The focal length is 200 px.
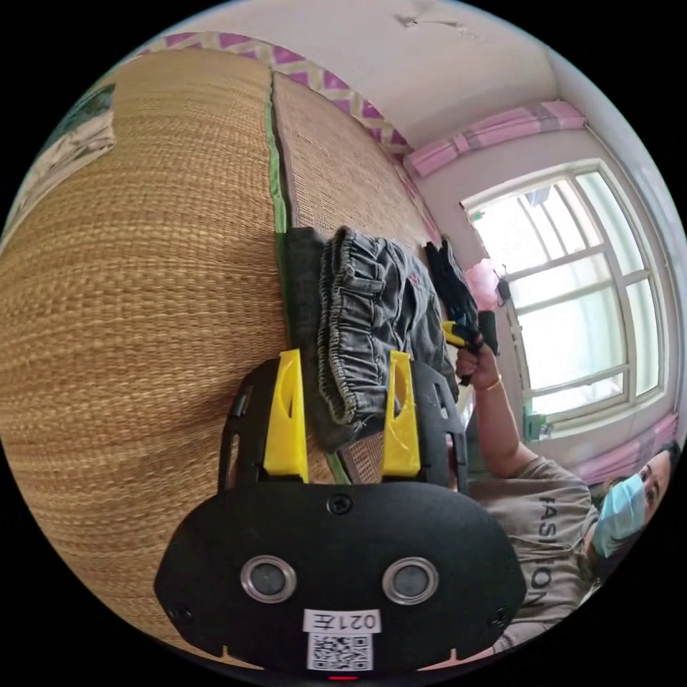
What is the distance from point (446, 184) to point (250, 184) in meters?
2.38

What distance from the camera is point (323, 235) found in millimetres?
311

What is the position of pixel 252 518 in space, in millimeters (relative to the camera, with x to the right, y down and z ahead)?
(-26, 47, 41)

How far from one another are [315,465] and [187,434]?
0.14m

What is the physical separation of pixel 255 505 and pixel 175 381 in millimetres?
136

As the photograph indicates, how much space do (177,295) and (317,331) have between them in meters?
0.14

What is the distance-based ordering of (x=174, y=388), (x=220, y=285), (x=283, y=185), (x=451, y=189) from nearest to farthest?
(x=174, y=388)
(x=220, y=285)
(x=283, y=185)
(x=451, y=189)

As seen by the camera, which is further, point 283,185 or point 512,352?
point 512,352

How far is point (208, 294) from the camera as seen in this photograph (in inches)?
6.20

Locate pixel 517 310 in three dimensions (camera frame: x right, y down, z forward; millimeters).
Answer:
(1727, -399, 1588)

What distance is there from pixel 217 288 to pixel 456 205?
7.837 ft

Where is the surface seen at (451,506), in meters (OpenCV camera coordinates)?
(0.031, 0.046, 0.044)

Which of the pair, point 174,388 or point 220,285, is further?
point 220,285

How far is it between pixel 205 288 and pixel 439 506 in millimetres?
219

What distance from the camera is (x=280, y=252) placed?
229 millimetres

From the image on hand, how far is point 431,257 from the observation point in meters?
0.82

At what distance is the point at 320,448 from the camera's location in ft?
0.71

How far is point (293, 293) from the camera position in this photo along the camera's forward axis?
8.92 inches

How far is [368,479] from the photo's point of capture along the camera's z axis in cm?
25.8

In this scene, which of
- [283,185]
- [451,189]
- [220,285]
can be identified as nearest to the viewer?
[220,285]

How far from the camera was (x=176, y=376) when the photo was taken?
126mm

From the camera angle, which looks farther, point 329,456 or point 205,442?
point 329,456

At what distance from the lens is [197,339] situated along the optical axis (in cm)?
14.4
